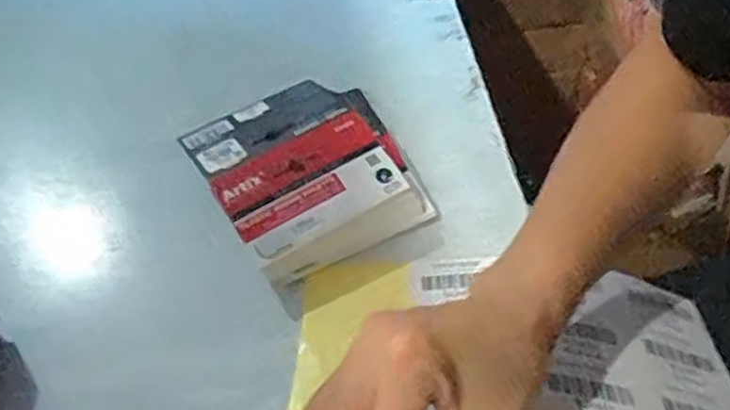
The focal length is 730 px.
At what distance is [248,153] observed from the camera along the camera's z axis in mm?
453

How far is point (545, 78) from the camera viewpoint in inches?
39.68

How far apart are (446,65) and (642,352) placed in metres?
0.272

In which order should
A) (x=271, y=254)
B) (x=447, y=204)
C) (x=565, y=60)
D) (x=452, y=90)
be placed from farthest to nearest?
(x=565, y=60), (x=452, y=90), (x=447, y=204), (x=271, y=254)

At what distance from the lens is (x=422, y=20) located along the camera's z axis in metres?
0.603

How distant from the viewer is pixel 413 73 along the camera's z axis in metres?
0.573

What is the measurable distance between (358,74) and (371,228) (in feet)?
0.657

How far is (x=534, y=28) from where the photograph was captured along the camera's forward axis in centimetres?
97.4

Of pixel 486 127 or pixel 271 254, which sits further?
pixel 486 127

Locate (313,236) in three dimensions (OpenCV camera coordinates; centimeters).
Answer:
(-3.0, 1.8, 42.2)

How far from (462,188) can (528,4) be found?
564mm

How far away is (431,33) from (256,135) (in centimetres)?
19.9

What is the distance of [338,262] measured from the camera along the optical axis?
431mm

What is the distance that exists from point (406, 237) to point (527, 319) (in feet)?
0.513

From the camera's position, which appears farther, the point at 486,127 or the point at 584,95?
the point at 584,95

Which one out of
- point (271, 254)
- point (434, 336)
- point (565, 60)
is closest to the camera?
point (434, 336)

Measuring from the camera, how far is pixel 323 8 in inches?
27.92

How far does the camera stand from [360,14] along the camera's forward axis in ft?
2.235

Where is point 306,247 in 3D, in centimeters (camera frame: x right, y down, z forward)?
(-3.4, 2.4, 42.2)

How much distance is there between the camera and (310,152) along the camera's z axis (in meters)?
0.446

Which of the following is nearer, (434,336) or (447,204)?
(434,336)

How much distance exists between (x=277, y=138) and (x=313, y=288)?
3.88 inches

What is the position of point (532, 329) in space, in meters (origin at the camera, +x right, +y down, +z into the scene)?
(0.068, 0.051, 0.293)
